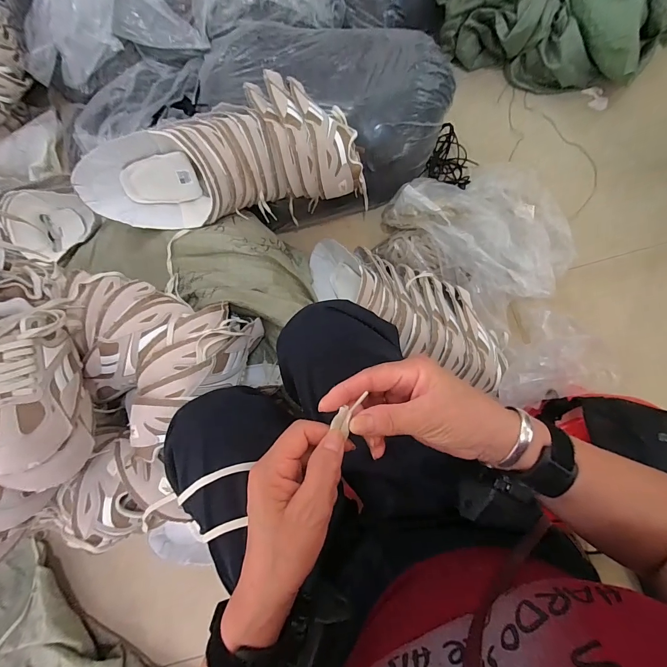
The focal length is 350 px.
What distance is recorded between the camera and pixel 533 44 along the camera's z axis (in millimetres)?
825

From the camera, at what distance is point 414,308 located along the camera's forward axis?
2.221 feet

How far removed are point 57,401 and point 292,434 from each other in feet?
1.283

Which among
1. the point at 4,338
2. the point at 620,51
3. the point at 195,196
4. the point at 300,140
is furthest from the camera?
the point at 620,51

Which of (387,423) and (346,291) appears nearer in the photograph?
(387,423)

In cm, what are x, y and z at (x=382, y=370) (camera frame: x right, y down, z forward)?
(3.9, 2.9, 26.4)

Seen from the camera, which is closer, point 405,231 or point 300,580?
point 300,580

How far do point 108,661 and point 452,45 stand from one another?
155.8cm

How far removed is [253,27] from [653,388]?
4.015ft

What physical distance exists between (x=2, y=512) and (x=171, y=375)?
24.1cm

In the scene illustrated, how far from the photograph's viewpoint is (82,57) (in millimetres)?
827

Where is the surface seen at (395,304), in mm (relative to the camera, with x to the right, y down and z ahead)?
(124, -55, 675)

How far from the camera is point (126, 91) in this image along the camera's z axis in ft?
2.929

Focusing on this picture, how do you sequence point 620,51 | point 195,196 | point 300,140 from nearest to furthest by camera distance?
point 300,140, point 195,196, point 620,51

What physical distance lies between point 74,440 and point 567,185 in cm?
111.4

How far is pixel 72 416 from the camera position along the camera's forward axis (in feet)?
1.571

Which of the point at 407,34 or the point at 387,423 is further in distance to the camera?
the point at 407,34

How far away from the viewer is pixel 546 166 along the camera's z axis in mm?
852

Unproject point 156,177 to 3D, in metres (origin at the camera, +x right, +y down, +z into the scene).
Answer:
(-0.325, -0.286, 0.669)

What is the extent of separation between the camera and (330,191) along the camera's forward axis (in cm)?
68.9

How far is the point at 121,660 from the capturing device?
0.665 metres

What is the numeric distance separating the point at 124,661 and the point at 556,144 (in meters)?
1.485

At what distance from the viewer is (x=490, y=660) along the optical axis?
17.5 cm
